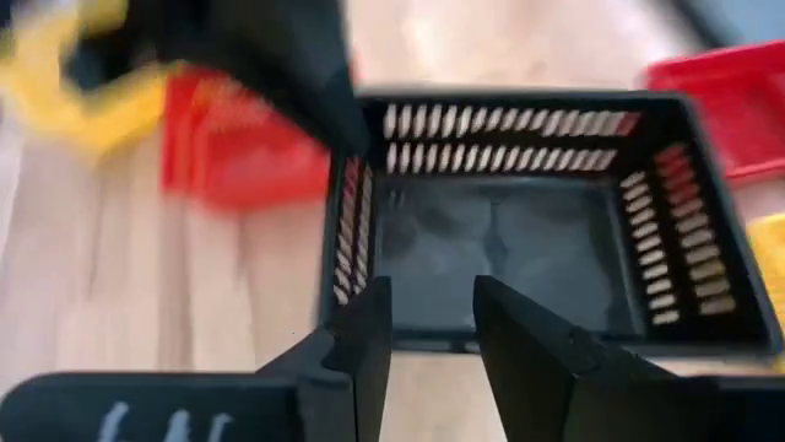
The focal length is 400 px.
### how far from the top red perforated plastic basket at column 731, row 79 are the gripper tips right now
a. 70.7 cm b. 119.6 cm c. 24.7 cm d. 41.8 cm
d

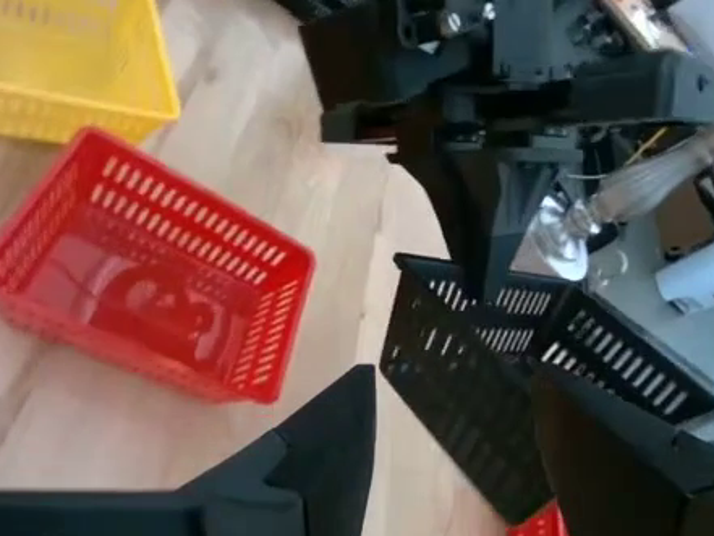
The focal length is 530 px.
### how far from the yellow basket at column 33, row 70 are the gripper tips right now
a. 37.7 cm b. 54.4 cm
a

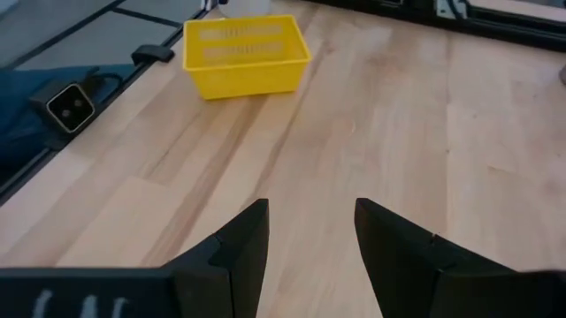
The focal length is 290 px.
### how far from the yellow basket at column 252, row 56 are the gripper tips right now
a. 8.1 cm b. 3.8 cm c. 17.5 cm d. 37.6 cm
d

